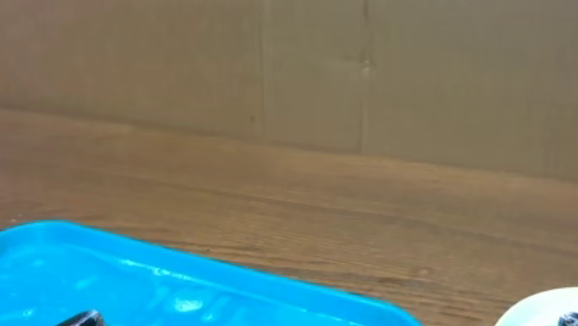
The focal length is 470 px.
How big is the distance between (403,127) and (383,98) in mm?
47

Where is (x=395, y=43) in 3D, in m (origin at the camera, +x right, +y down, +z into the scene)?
(0.134, -0.149, 0.575)

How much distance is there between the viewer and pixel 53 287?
1.336 feet

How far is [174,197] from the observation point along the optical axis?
55.4 centimetres

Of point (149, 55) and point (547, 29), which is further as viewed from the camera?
point (149, 55)

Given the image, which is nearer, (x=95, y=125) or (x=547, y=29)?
(x=547, y=29)

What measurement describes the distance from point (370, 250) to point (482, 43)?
28.7 centimetres

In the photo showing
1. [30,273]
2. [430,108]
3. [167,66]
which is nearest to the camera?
[30,273]

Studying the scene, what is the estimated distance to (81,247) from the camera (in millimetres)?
458

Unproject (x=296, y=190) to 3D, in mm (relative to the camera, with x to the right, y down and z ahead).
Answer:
(10, 33, 557)

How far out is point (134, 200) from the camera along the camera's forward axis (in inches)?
21.68

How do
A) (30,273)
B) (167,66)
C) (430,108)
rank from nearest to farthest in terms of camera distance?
(30,273)
(430,108)
(167,66)

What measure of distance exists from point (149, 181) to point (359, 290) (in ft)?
1.050

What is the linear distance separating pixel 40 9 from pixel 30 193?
0.362m

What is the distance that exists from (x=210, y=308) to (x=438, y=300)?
0.184 m

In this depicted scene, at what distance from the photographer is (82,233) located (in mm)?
459

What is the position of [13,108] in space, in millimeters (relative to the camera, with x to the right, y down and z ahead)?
(-502, -100, 894)

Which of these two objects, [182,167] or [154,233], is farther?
[182,167]

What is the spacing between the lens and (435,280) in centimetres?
39.4

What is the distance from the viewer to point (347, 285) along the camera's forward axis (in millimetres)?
394

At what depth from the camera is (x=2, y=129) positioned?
2.576 feet

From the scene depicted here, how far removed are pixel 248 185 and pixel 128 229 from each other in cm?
14.7

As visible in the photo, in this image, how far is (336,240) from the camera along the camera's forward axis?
0.457 meters
